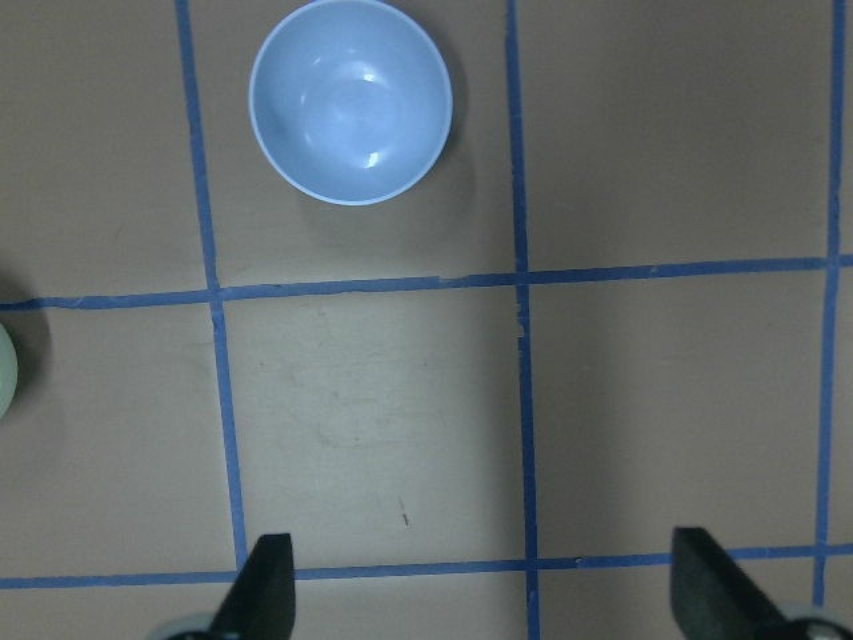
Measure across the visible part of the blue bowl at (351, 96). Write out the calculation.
True span ≈ 13.4 cm
Opposite edges: (249, 102), (451, 102)
Span in pixels = 451 - 249 = 202 px
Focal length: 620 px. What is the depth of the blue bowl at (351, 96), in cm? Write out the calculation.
Depth = focal length * true span / span in pixels = 620 * 13.4 / 202 = 41.1 cm
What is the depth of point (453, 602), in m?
0.52
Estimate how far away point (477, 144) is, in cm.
46.9
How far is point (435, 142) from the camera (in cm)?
42.2
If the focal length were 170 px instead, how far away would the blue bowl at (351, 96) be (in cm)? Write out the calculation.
Depth = focal length * true span / span in pixels = 170 * 13.4 / 202 = 11.3 cm
